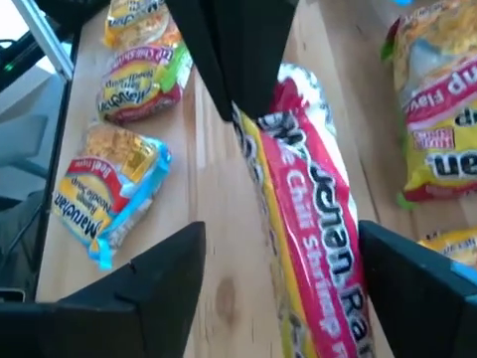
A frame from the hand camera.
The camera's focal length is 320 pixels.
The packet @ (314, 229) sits 21 mm from the gripper's fingertips.
